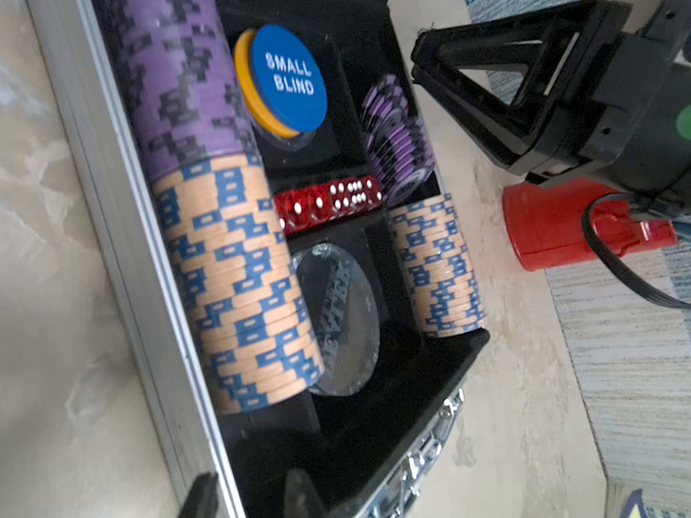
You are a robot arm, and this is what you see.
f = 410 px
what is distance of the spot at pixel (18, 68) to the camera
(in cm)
10.7 cm
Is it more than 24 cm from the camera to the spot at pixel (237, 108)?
No
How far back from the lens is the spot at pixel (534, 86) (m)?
0.237 m
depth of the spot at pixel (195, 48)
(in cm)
11.2 cm
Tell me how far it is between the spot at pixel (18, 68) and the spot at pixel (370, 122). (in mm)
160 mm
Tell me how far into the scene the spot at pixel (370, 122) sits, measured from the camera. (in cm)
22.3 cm
